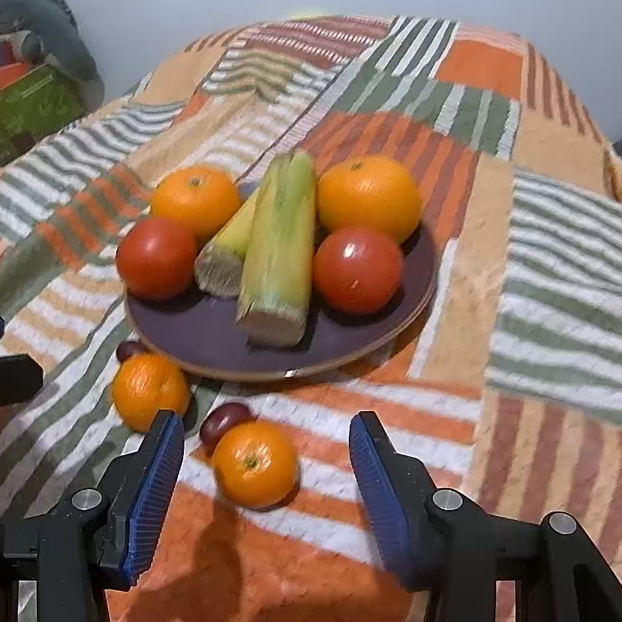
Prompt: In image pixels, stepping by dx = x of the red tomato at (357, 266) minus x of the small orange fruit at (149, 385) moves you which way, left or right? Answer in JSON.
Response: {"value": "right"}

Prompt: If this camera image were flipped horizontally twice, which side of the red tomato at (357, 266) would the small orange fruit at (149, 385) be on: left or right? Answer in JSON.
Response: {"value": "left"}

